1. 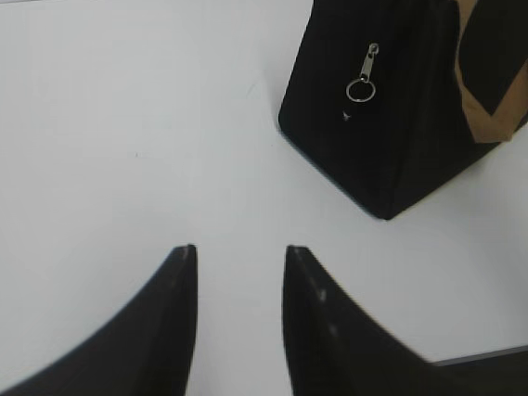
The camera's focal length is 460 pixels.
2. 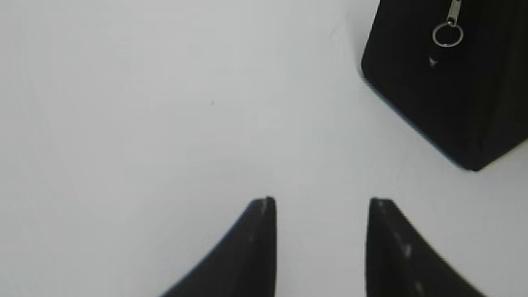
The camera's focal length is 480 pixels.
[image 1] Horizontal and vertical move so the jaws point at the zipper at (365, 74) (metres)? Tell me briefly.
It needs 0.109 m right and 0.001 m up.
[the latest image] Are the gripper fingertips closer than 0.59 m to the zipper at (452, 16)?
Yes.
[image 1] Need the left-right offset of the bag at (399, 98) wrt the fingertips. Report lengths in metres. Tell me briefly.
I'd say 0.132 m right.
